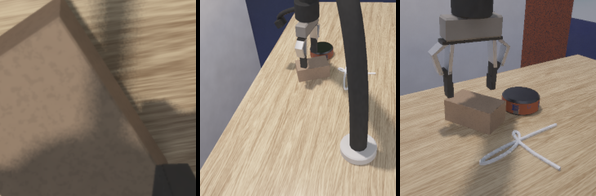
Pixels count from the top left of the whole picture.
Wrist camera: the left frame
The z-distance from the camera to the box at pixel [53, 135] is 5.5 inches.
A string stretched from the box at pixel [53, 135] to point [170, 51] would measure 2.9 inches.
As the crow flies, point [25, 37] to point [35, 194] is 2.6 inches.
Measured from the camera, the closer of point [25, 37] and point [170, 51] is point [25, 37].
